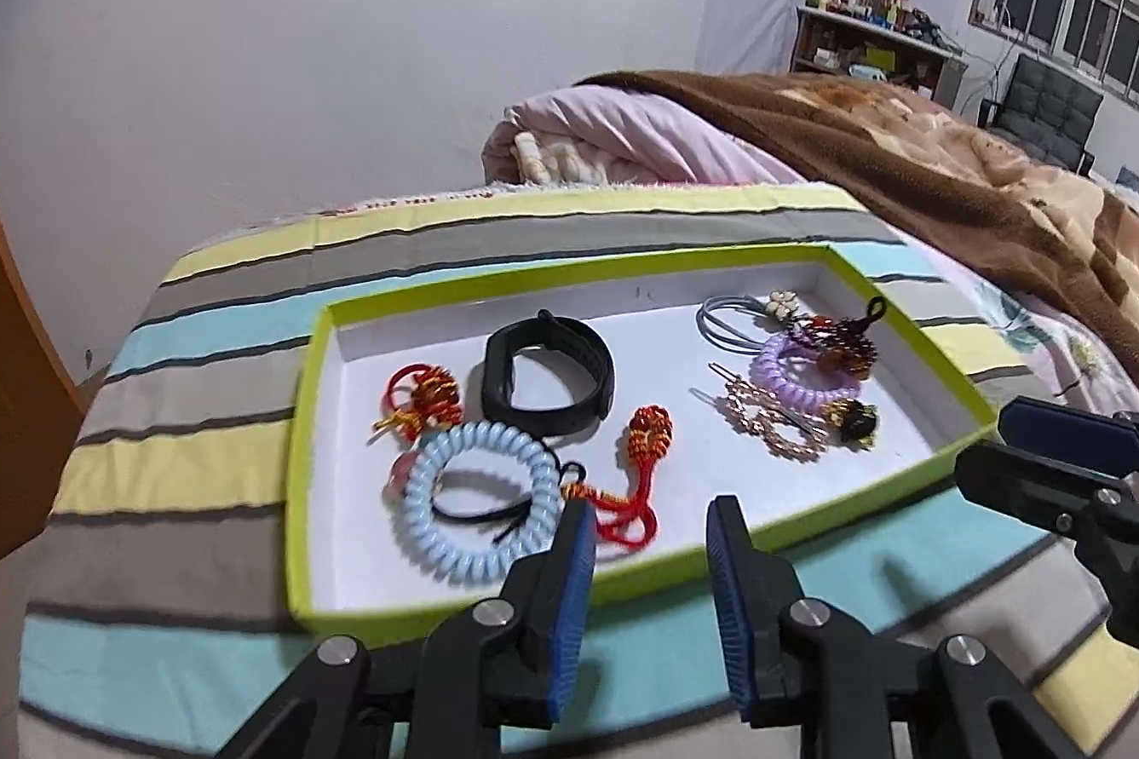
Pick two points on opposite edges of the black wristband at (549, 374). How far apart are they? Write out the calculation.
Real size ≈ 5.3 cm
Edge pixels: (483, 366), (613, 382)
Size in the image = √((613 - 483)² + (382 - 366)²) = 131 px
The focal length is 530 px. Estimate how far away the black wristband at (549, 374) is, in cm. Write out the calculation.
Depth = focal length × real size / size in the image = 530 × 5.3 / 131 = 21.4 cm
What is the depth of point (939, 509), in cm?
19.9
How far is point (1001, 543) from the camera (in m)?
0.187
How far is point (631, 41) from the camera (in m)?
1.373
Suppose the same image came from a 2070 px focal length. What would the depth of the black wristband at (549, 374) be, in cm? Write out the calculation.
Depth = focal length × real size / size in the image = 2070 × 5.3 / 131 = 83.7 cm
